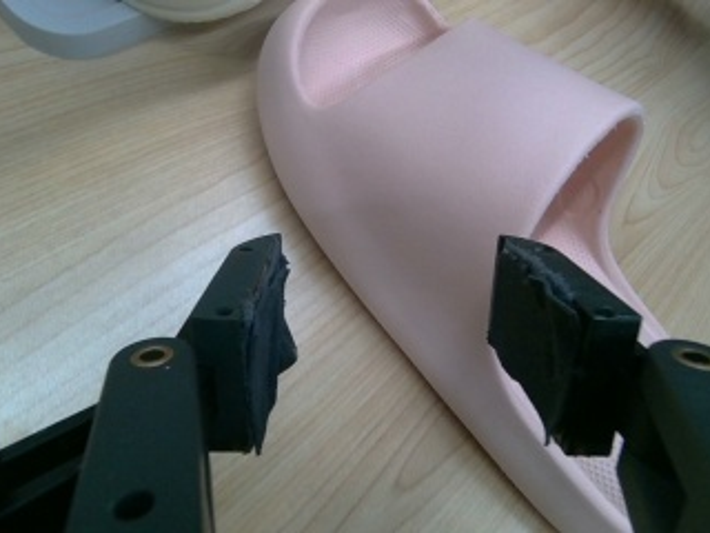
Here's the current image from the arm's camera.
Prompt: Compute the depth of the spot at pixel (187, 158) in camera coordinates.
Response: 7.3 in, roughly.

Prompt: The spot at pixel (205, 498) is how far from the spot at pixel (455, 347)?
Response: 4.7 in

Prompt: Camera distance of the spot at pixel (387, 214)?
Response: I'd say 6.2 in.

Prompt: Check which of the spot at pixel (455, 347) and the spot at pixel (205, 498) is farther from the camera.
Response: That would be the spot at pixel (455, 347).

